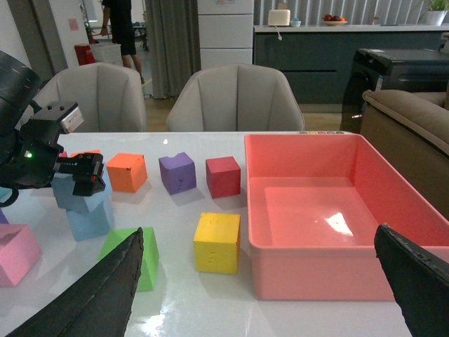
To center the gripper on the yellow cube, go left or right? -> left
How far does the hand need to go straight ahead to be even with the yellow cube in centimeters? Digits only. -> 21.3
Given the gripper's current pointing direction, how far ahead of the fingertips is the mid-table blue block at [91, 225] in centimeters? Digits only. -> 27.6
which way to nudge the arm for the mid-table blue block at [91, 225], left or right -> left
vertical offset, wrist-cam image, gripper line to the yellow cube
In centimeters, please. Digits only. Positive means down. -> 19.8
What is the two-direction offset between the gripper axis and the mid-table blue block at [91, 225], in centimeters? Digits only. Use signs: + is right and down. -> -22.9, 23.6
